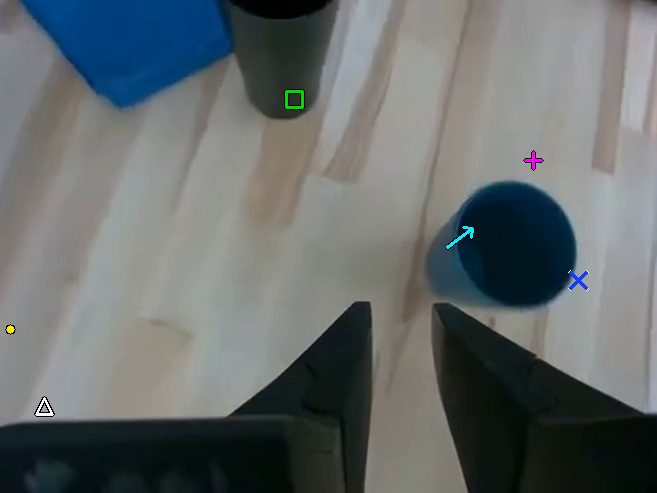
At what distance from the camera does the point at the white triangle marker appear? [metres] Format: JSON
{"value_m": 0.316}
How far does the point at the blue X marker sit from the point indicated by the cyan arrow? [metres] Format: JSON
{"value_m": 0.110}
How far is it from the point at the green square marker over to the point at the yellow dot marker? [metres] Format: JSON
{"value_m": 0.255}
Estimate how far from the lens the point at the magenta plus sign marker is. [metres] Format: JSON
{"value_m": 0.380}
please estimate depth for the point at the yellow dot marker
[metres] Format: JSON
{"value_m": 0.324}
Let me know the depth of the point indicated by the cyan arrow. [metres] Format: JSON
{"value_m": 0.339}
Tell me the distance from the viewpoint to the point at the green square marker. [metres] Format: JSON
{"value_m": 0.338}
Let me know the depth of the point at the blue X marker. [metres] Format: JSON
{"value_m": 0.360}
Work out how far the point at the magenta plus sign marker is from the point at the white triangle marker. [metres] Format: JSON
{"value_m": 0.418}
